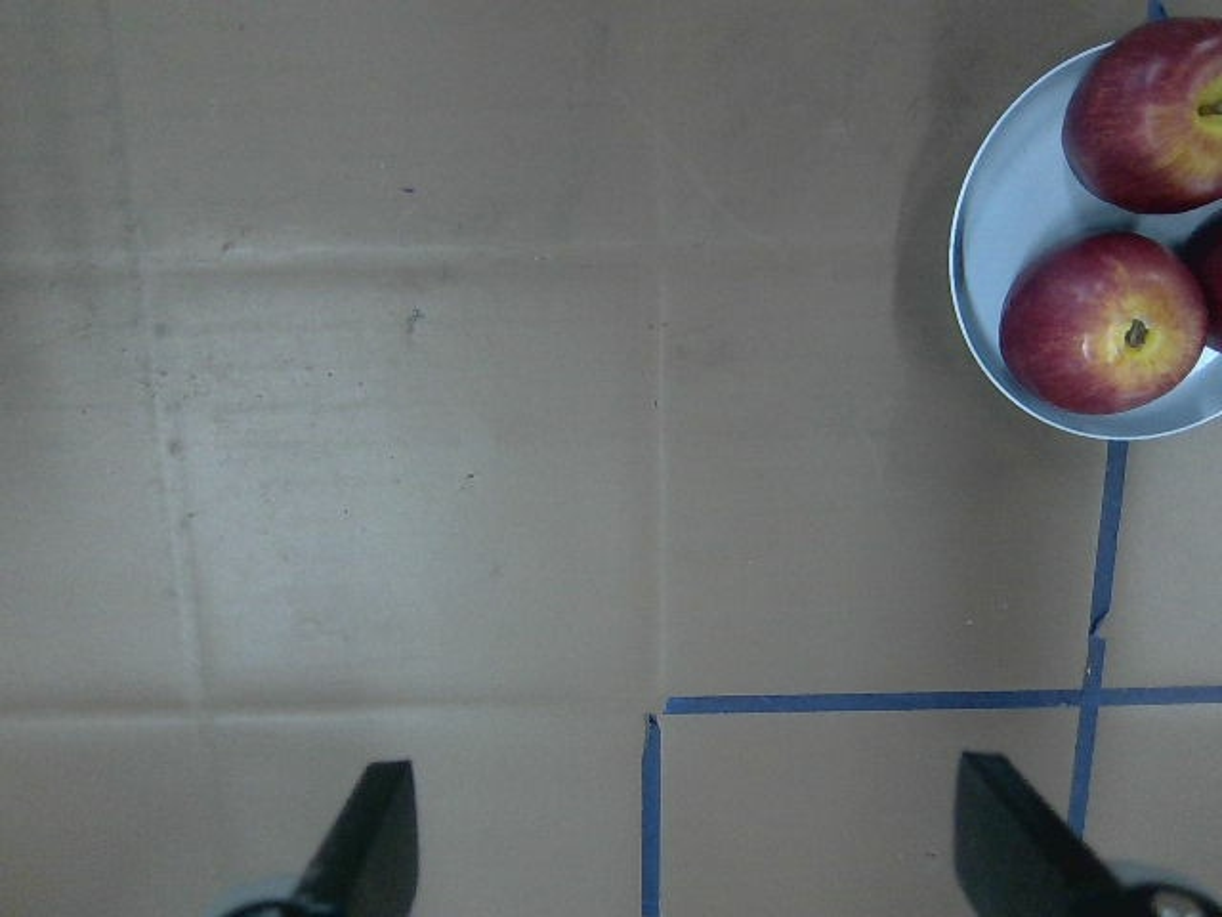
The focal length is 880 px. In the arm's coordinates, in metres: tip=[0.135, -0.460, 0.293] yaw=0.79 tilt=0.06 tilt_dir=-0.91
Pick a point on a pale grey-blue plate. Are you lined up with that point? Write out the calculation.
Pale grey-blue plate: pixel (993, 211)
Going straight down, the gripper lands at: (644, 488)
Gap right in the image ≈ 0.165 m
Gap up in the image ≈ 0.134 m
Image right, in the arm's axes = (cos(yaw), sin(yaw)) = (cos(0.79), sin(0.79)) = (0.704, 0.710)
Image up, in the arm's axes = (-sin(yaw), cos(yaw)) = (-0.710, 0.704)
Move = gap right × image right + gap up × image up = 0.165 × (0.704, 0.710) + 0.134 × (-0.710, 0.704) = (0.021, 0.211) m
Goal = tip + move = (0.135, -0.460) + (0.021, 0.211) = (0.156, -0.249) m
Length of the move = √(0.021² + 0.211²) = 0.212 m
Lined up (within 0.02 m)? 0.212 ≥ 0.02, so no
